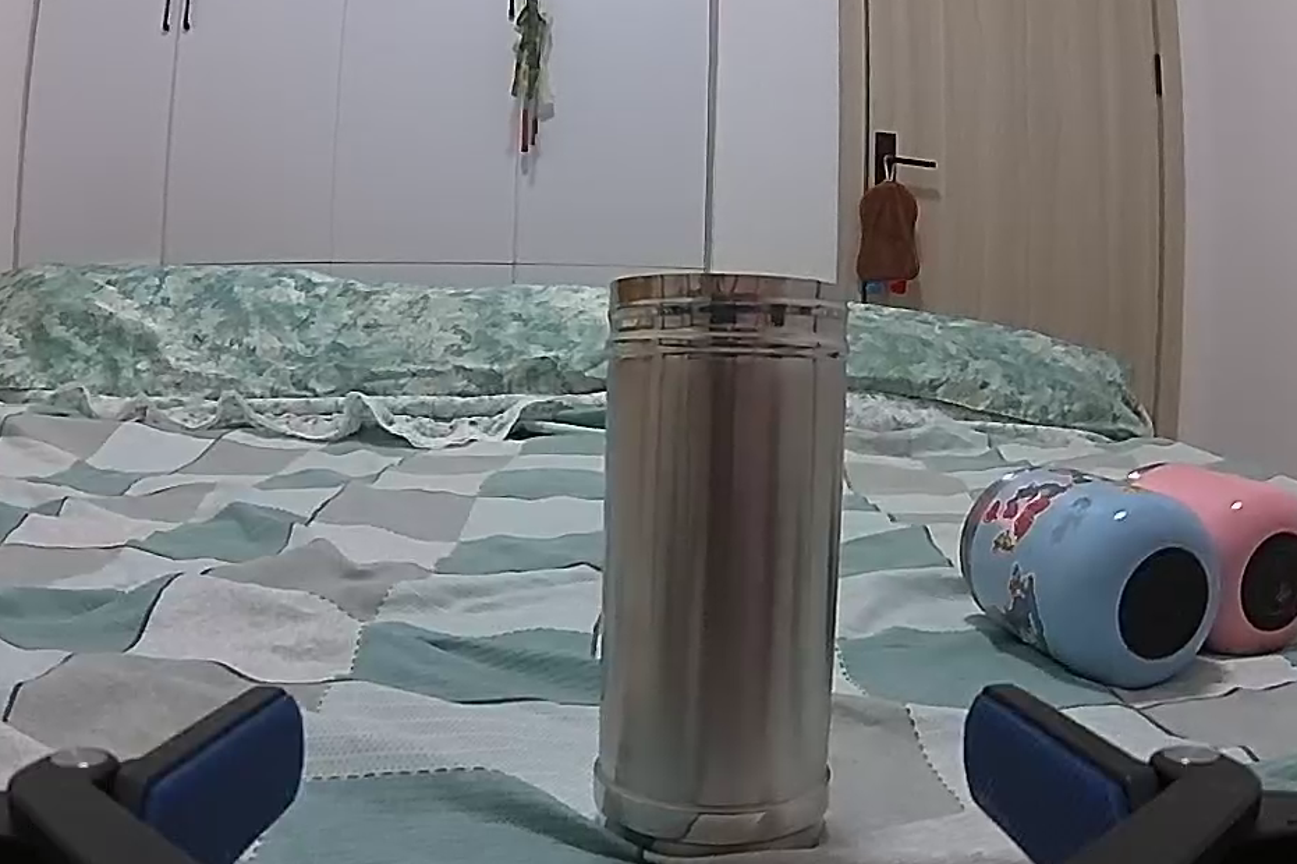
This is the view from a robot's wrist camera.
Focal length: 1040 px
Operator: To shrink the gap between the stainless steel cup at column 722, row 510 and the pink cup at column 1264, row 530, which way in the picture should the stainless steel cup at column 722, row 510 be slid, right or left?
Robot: right
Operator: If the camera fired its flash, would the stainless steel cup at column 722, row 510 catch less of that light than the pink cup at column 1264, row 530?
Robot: no
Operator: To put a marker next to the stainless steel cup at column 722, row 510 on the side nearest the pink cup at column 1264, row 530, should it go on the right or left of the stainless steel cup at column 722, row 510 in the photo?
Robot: right
